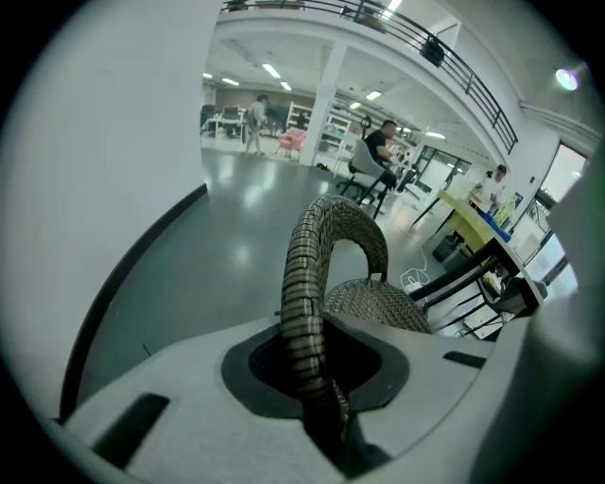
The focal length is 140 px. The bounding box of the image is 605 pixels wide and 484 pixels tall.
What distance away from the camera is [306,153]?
97.34 inches

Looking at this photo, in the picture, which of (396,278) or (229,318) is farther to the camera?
(396,278)

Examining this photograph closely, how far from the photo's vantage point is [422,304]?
938mm

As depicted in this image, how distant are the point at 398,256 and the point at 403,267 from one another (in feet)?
0.496

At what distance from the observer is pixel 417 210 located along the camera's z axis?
9.473 ft

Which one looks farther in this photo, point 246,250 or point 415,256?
point 415,256

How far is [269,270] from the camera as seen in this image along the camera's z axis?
851 millimetres

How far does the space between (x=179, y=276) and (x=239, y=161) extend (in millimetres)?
2208

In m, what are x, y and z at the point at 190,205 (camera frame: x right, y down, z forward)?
(-1.032, -0.322, 1.046)

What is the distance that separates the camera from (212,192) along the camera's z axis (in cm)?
127.1

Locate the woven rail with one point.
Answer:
[327,237]

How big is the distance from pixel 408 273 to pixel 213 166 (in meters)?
2.803

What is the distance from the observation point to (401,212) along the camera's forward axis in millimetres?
2329

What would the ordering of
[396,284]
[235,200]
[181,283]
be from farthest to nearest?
1. [235,200]
2. [396,284]
3. [181,283]

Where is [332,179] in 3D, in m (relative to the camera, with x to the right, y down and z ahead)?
(0.462, -1.133, 2.438)

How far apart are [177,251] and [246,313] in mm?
619

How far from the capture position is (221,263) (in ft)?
2.597

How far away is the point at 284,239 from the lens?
1068 millimetres
